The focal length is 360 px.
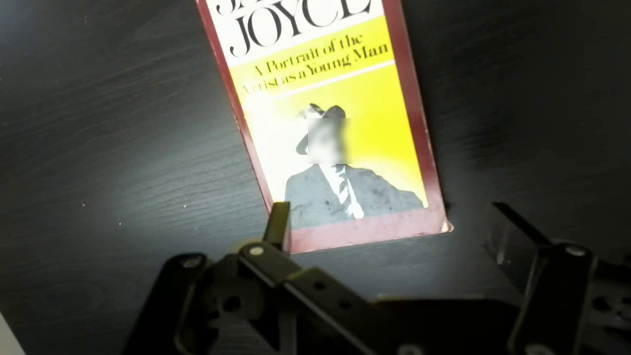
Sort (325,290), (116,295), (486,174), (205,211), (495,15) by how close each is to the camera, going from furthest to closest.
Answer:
(116,295) → (205,211) → (486,174) → (495,15) → (325,290)

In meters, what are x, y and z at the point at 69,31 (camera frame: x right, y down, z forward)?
(-0.167, -0.099, 0.243)

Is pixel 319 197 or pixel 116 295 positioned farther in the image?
pixel 116 295

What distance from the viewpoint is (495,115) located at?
0.631 feet

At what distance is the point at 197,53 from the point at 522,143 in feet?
0.639

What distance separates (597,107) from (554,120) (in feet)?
0.063

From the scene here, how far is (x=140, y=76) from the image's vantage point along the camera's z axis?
23.9cm

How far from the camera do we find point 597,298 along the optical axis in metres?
0.113

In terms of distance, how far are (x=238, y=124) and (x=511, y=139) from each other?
0.523 feet

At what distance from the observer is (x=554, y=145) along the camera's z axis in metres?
0.189

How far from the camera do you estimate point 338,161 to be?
8.65 inches

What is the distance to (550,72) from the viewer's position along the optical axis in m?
0.179

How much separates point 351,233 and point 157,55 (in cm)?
16.8

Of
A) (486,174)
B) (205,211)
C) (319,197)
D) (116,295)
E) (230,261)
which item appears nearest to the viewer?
(230,261)

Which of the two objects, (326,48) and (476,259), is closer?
(326,48)

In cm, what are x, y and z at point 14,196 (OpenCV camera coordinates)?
(-25.9, 1.5, 30.8)

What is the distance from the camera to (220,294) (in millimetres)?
110

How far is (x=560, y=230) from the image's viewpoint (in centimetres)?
20.2

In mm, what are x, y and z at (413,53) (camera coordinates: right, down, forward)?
(51, -67, 194)

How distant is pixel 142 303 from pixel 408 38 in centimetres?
29.0

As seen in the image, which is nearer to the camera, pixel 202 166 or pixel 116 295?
pixel 202 166

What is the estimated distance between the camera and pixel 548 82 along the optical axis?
0.594ft

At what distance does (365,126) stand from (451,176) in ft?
0.191
